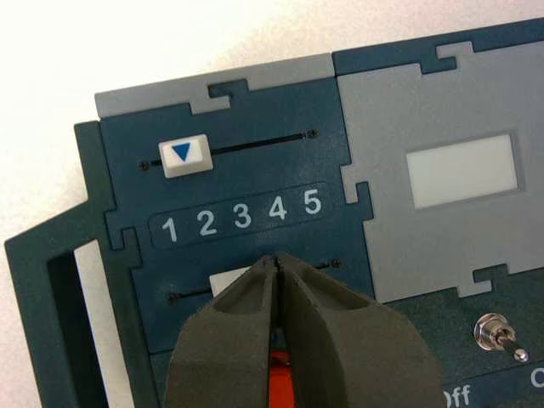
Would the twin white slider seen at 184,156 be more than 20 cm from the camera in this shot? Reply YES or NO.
NO
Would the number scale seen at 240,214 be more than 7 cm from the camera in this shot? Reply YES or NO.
YES
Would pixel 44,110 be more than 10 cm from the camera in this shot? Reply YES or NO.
YES
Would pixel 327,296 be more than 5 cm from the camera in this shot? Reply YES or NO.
YES
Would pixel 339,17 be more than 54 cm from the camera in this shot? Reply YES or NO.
NO
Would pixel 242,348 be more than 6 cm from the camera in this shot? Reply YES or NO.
YES
